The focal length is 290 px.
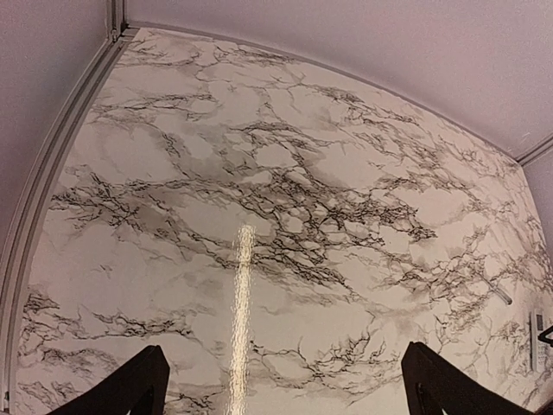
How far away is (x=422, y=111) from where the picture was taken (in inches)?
22.99

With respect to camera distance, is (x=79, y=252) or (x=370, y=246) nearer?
(x=79, y=252)

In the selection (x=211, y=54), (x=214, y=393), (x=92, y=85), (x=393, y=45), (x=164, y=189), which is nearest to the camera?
(x=214, y=393)

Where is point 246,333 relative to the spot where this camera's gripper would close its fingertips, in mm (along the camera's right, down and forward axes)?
(-37, 71, 190)

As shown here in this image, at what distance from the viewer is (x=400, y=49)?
19.53 inches

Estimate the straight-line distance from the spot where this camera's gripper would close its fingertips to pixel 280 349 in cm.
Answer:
21.4

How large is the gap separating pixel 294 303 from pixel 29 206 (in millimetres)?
328

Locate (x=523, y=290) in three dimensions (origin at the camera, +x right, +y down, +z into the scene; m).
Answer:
(0.539, 0.171, 0.482)

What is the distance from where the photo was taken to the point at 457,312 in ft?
1.273

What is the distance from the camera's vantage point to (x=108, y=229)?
0.276 metres

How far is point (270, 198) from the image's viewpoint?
358mm

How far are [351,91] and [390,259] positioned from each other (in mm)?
323

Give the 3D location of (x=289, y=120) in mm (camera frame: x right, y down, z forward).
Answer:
(12, -139, 423)

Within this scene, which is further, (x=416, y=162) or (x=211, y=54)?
(x=416, y=162)

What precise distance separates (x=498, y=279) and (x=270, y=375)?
0.479 m

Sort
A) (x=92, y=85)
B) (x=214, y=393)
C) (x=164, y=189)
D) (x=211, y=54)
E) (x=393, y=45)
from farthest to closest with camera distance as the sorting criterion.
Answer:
(x=393, y=45) > (x=211, y=54) > (x=92, y=85) > (x=164, y=189) > (x=214, y=393)

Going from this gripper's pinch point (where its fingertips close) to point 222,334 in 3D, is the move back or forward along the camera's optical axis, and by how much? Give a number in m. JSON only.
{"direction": "forward", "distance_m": 0.182}

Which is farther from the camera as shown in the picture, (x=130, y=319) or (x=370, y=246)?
(x=370, y=246)

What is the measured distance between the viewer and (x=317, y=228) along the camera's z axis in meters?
0.362

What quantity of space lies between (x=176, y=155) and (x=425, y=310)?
398 mm

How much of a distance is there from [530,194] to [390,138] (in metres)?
0.617

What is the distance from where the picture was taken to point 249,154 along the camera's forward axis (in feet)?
1.227

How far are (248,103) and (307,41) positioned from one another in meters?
0.216

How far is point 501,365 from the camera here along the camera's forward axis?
0.380m

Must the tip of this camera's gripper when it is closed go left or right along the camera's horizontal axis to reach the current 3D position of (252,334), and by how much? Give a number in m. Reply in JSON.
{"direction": "left", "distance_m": 0.031}

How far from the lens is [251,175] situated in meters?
0.362

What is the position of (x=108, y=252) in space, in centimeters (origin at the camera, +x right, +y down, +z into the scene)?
(-18.1, 4.0, 26.7)
